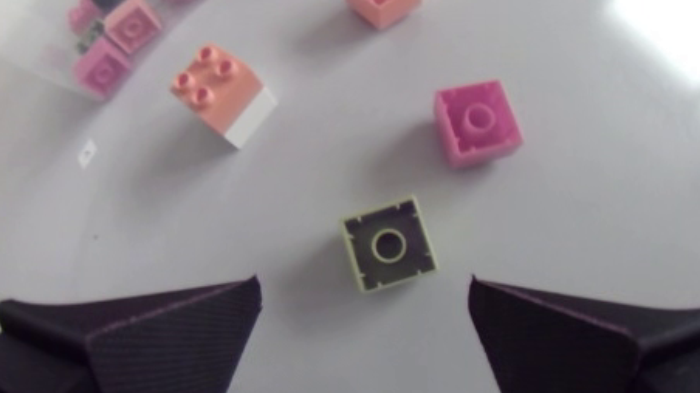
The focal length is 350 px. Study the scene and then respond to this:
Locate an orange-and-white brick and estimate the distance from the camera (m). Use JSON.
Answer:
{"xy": [219, 92], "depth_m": 0.142}

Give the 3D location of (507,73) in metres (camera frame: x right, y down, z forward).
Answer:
(0.083, -0.066, 0.165)

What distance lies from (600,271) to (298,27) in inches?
8.34

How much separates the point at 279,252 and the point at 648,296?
19.4cm

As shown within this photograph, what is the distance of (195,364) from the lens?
6.9 cm

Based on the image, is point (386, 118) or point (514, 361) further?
point (386, 118)

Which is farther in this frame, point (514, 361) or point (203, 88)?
point (203, 88)

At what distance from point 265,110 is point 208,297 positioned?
0.394 ft

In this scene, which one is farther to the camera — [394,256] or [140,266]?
[140,266]

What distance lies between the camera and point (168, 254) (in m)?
0.17

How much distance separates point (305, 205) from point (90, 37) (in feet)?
0.69

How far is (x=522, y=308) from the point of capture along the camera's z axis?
2.83 inches

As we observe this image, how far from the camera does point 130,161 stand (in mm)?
188

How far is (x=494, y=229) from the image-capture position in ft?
0.49

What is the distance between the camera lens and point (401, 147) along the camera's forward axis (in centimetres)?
16.5

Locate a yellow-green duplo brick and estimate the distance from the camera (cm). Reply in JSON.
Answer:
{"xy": [386, 245], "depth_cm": 13.7}

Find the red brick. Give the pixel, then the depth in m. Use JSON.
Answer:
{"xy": [477, 121], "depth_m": 0.146}

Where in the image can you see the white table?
[688,177]

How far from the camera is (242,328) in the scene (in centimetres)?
9.5

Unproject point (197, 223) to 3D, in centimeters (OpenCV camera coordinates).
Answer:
(-8.0, 1.4, 17.2)

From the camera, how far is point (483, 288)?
3.67 inches
